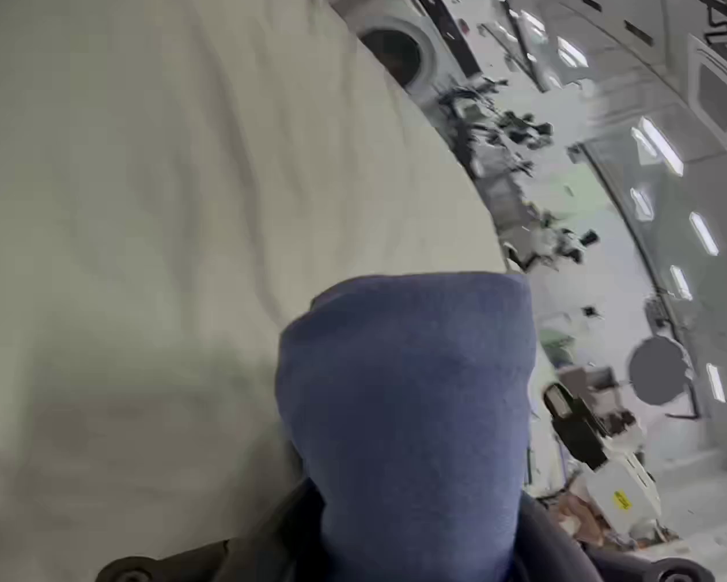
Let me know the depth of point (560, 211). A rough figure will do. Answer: 4.6 m
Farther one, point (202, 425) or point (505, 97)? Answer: Point (505, 97)
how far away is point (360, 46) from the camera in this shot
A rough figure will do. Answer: 0.7 m
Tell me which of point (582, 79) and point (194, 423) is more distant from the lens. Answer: Point (582, 79)
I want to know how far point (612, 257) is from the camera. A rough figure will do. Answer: 5.3 m
